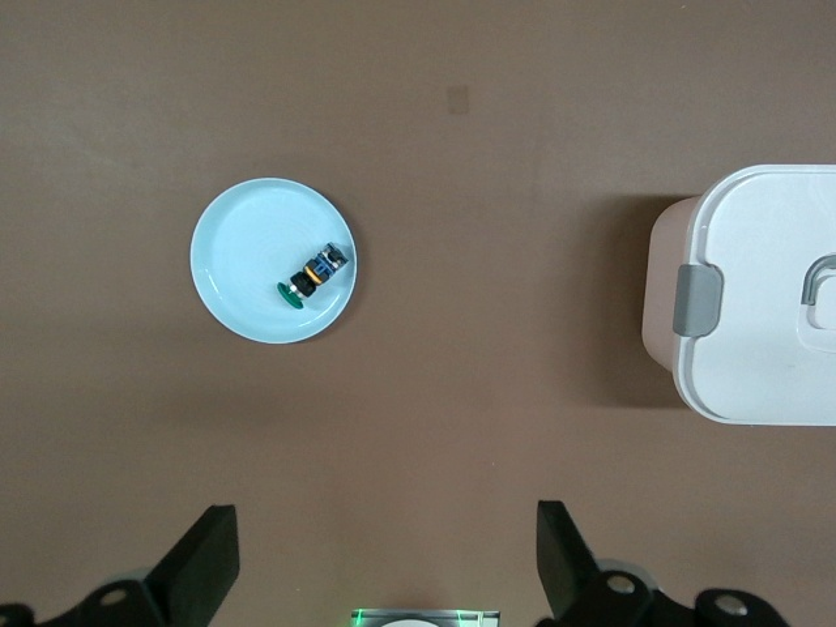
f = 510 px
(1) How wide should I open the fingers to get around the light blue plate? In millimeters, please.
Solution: 187
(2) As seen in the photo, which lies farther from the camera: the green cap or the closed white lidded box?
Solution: green cap
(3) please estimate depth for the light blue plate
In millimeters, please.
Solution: 584
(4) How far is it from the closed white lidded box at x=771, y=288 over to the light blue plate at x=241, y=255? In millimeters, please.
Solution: 539
